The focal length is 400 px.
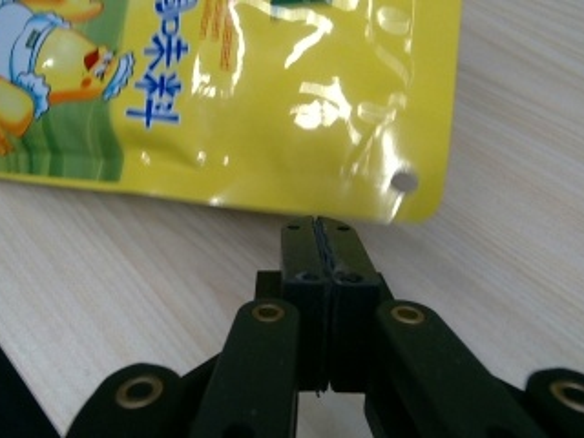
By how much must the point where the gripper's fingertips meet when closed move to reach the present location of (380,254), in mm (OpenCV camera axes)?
(29, 7, 39)

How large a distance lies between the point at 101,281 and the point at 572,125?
0.687 ft

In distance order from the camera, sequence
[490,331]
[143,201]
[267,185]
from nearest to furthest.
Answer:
[267,185]
[490,331]
[143,201]

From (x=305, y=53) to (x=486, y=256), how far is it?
98mm

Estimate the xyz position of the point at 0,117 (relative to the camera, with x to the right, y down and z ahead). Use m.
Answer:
(-0.115, -0.040, 0.151)

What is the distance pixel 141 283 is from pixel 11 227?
64mm

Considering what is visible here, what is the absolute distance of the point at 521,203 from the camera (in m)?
0.162

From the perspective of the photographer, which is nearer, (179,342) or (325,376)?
(325,376)

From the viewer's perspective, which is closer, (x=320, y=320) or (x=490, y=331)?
(x=320, y=320)

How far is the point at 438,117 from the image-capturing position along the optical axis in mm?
93

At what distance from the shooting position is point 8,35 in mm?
148

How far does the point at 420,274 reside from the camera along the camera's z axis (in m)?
0.147

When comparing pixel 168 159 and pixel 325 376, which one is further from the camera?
pixel 168 159

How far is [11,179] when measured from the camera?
170 mm

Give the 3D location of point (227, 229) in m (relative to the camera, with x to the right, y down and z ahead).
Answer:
(-0.026, 0.004, 0.157)

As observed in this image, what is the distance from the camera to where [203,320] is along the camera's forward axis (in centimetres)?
14.0

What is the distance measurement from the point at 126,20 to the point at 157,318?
0.348 feet

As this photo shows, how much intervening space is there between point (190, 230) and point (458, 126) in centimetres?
12.6

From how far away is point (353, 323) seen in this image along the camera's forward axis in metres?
0.072

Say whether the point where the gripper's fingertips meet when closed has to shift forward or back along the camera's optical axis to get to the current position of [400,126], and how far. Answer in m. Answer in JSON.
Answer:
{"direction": "back", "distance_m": 0.019}

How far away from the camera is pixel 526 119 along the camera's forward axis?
18.2 centimetres

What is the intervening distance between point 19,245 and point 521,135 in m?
0.217

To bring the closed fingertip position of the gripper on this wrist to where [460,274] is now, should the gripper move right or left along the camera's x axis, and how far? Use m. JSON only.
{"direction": "right", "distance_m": 0.058}

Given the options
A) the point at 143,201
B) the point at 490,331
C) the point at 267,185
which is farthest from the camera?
the point at 143,201

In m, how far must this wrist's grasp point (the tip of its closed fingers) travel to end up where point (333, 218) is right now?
0.016

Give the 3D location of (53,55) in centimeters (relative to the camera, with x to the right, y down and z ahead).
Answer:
(-8.8, -6.1, 14.2)

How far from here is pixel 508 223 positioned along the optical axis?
15.7cm
